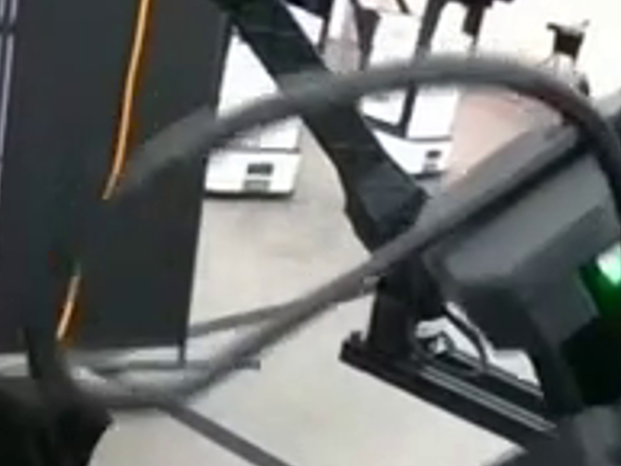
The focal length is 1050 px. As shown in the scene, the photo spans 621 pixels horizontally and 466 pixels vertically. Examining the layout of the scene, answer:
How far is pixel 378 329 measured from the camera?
31.57 inches

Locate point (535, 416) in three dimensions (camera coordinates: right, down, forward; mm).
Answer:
(168, 136, 750)

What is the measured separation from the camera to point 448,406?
0.778 metres

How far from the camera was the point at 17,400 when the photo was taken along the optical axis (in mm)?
890

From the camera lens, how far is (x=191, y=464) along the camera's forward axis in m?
2.121

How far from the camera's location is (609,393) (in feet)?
0.871

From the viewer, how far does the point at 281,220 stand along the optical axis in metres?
3.849

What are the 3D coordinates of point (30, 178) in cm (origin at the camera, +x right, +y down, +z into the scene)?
(-54.0, -10.1, 218.7)

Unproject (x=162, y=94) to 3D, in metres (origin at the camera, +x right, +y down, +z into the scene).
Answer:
(-0.298, -0.285, 2.309)

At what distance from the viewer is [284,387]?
8.368ft

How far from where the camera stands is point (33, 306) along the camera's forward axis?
229.3cm

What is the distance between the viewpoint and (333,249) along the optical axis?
3661 mm
